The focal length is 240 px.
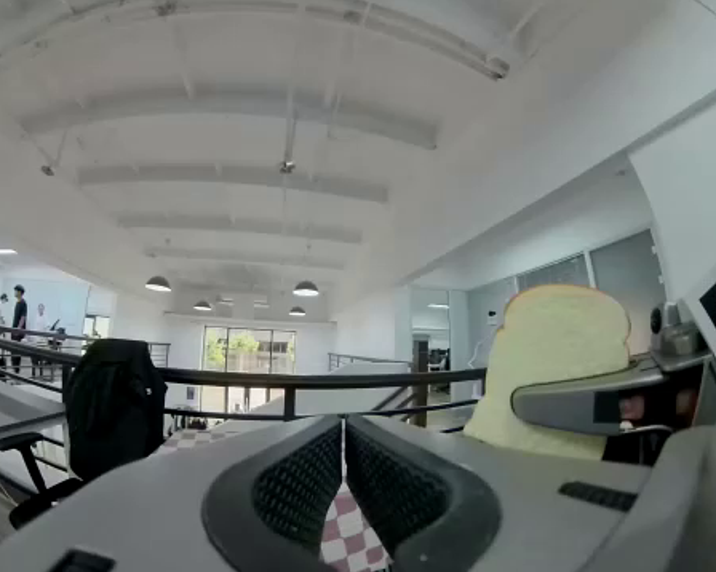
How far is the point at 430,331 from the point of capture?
14.930 feet

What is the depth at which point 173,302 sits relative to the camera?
5.863 meters

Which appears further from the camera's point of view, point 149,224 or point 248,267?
point 248,267

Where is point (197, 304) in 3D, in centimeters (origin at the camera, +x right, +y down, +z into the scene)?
(-448.5, 47.2, 591.7)

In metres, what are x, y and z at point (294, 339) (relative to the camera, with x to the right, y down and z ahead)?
(-1.785, 1.515, 6.550)

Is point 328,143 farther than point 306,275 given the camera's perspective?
No

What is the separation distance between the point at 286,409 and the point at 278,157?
11.015ft

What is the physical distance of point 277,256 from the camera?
572.8 cm

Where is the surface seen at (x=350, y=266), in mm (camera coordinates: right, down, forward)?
(-175, -496, 5915)

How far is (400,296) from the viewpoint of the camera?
4242 millimetres

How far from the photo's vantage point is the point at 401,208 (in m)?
3.700

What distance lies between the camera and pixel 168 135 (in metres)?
2.414

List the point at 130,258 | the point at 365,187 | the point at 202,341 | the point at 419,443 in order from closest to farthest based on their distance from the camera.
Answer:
the point at 419,443 → the point at 365,187 → the point at 130,258 → the point at 202,341

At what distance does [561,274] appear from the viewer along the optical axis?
3.199 metres

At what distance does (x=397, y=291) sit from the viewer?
13.937 ft

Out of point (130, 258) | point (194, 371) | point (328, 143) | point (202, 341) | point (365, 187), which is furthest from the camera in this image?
point (202, 341)

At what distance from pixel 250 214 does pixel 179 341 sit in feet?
14.499

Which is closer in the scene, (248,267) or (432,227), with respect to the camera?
(432,227)

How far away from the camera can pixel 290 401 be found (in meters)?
1.158

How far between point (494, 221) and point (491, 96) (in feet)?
4.377

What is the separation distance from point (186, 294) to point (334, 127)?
6.245m

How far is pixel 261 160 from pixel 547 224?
3971 mm

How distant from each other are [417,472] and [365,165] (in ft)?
12.474
